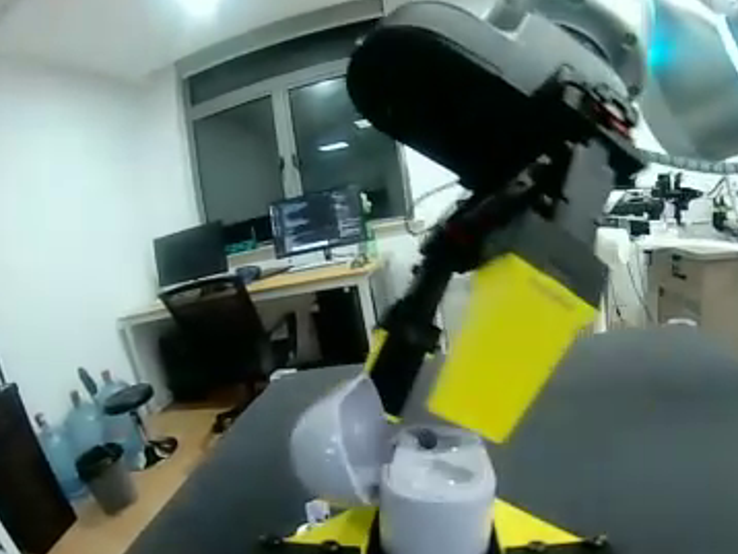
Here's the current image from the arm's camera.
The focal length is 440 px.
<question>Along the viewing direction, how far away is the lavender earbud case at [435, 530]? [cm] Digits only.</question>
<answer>7.5</answer>
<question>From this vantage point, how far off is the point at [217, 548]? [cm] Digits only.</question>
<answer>29.0</answer>
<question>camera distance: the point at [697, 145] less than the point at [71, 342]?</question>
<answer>yep</answer>
